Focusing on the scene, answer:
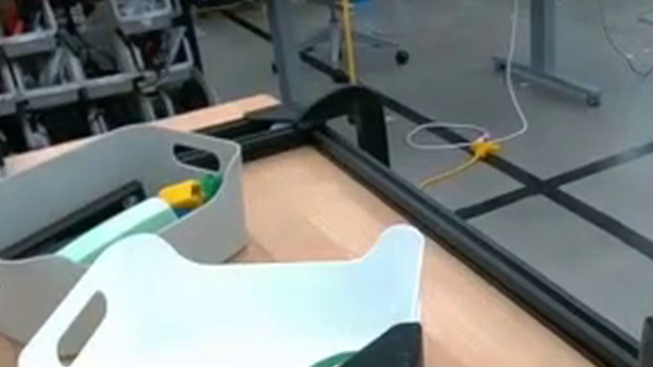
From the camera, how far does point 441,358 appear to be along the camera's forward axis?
1.508 ft

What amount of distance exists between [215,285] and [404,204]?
0.204 m

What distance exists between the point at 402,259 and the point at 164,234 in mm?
183

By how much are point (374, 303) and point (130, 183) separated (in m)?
0.291

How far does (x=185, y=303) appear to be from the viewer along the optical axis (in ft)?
1.620

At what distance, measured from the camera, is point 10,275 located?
0.494 metres

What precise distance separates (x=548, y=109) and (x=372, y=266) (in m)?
2.747

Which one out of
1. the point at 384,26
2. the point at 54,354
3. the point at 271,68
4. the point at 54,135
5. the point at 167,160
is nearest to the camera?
the point at 54,354

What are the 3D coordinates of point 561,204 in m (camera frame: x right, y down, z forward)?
(0.754, 0.066, 2.312)

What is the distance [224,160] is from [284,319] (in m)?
0.179

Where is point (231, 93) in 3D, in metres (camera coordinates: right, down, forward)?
(-0.404, -0.399, 3.505)

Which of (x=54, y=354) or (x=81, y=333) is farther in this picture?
(x=81, y=333)

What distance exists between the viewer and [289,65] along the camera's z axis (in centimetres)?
289.6

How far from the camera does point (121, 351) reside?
1.524 ft

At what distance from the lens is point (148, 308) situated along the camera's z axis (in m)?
0.485

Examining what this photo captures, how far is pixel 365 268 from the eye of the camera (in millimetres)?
465

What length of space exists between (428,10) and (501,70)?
4.400 ft

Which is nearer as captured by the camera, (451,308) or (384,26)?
(451,308)

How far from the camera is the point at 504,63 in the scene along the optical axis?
3.623m

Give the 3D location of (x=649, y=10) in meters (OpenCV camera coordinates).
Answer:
(1.887, -1.020, 4.173)

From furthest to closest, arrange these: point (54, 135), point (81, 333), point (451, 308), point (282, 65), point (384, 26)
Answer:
point (384, 26) → point (282, 65) → point (54, 135) → point (451, 308) → point (81, 333)

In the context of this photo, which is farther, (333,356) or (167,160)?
(167,160)

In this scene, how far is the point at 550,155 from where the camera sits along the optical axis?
2644mm
